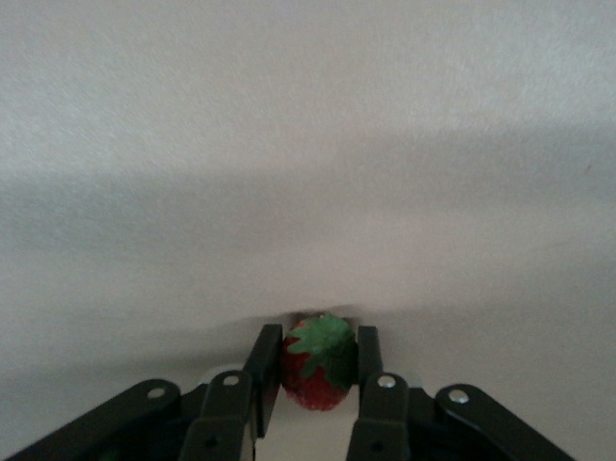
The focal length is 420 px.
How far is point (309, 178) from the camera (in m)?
0.158
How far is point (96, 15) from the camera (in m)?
0.148
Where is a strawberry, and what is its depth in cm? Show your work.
Location: (318, 359)
Endpoints: (319, 317), (319, 409)
Size in the image = 409 - 317 = 92 px
Actual size ≈ 3.1 cm
Distance from the camera = focal length · actual size / size in the image = 420 · 3.1 / 92 = 14.2 cm
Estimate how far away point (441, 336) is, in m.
0.168
